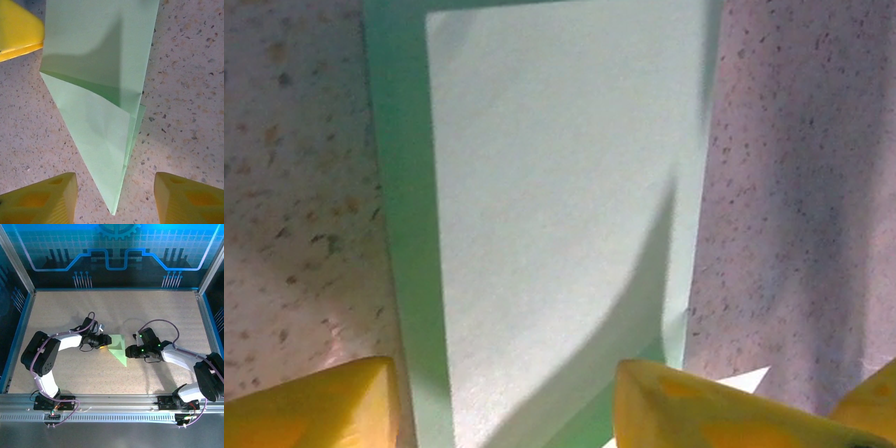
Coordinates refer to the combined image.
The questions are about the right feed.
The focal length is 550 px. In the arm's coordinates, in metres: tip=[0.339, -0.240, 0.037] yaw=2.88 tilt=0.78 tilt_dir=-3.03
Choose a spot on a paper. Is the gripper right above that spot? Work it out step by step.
Paper: at (567, 203)
Going straight down, the gripper lands at: (478, 372)
Gap right in the picture ~ 0.022 m
Gap up in the picture ~ 0.028 m
Picture right, in the arm's axes = (cos(yaw), sin(yaw)) = (cos(2.88), sin(2.88)) = (-0.966, 0.259)
Picture up, in the arm's axes = (-sin(yaw), cos(yaw)) = (-0.259, -0.966)
Move = gap right * picture right + gap up * picture up = 0.022 * (-0.966, 0.259) + 0.028 * (-0.259, -0.966) = (-0.029, -0.021) m
Goal = tip + move = (0.339, -0.240) + (-0.029, -0.021) = (0.310, -0.261) m
Length of the move = sqrt((-0.029)**2 + (-0.021)**2) = 0.036 m
Lined up (within 0.02 m)? 0.036 >= 0.02, so no
